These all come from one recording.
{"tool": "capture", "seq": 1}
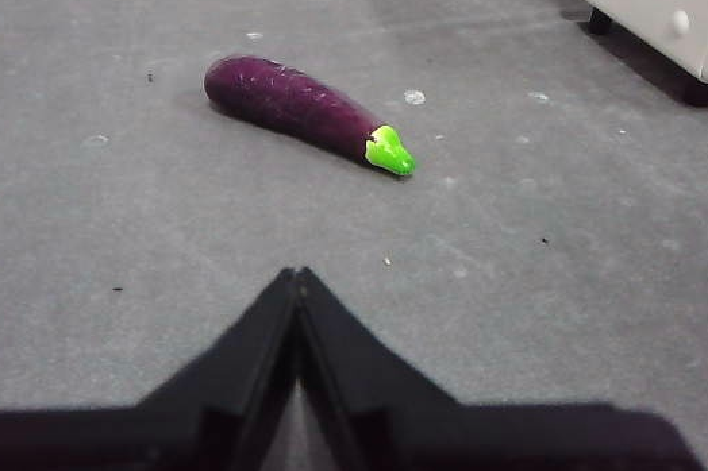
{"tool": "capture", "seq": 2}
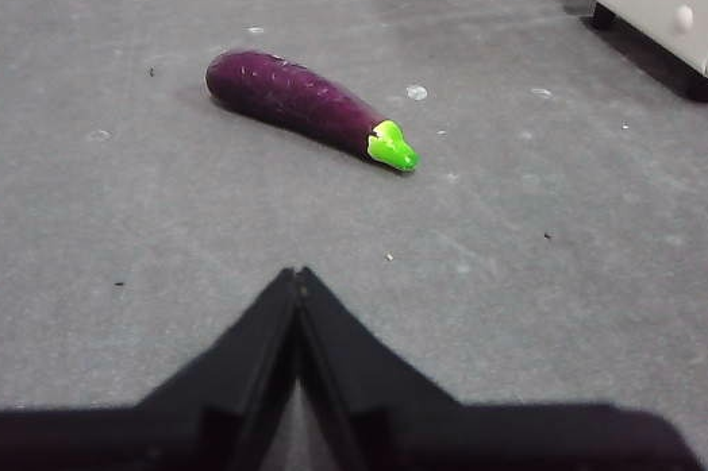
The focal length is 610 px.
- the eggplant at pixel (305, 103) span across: 1.5 in
